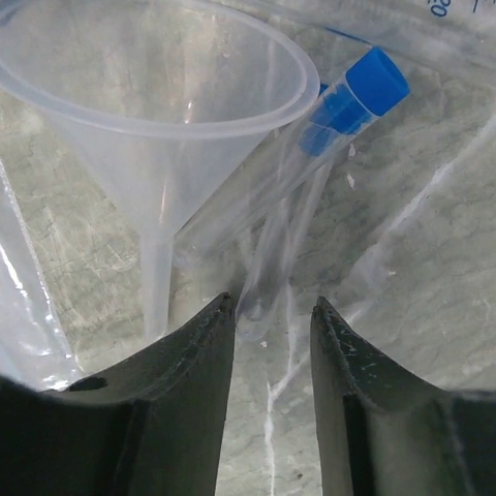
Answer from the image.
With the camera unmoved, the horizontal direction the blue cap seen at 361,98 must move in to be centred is left.
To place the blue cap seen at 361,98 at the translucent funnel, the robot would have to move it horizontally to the left in the image.
